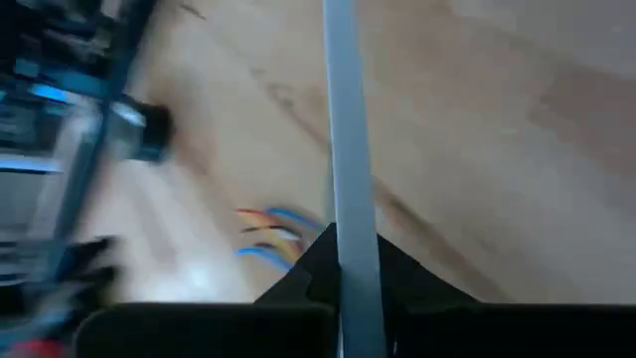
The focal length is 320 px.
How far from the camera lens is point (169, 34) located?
1.298 ft

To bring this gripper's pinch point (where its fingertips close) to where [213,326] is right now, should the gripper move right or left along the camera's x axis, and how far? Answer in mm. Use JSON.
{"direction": "left", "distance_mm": 22}

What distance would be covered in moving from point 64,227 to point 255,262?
0.448 meters

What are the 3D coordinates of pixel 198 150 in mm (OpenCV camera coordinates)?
(-124, -31, 325)

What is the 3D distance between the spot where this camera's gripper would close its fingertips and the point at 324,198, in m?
0.102

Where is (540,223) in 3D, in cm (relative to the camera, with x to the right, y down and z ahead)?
(9.3, 1.7, 13.5)

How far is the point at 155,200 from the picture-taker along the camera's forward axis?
1.236ft

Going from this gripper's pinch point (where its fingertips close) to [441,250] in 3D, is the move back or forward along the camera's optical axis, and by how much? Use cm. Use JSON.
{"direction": "forward", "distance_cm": 5.0}

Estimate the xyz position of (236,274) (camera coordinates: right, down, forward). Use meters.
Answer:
(-0.070, 0.077, 0.264)

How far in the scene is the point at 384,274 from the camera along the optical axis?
7.0 cm

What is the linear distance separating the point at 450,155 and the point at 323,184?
0.083m

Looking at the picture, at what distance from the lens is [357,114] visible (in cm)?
10.0

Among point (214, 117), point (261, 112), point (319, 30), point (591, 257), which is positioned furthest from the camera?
point (214, 117)

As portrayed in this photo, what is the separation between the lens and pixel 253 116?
26.9 cm

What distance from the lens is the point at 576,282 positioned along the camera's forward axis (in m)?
0.125

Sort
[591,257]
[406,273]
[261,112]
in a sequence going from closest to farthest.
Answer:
1. [406,273]
2. [591,257]
3. [261,112]

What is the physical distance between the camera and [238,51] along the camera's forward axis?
29.4cm

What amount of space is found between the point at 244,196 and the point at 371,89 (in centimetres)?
13.6

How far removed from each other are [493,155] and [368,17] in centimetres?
11.8

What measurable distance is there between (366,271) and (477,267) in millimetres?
102

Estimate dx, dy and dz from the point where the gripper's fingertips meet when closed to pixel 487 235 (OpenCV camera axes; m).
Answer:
(0.067, 0.005, 0.037)

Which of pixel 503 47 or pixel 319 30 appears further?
pixel 319 30

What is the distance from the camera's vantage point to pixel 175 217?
34.3 cm

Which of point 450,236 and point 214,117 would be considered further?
point 214,117

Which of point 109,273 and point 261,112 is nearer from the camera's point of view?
point 261,112

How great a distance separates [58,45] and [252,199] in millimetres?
328

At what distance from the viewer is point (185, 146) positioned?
0.342 metres
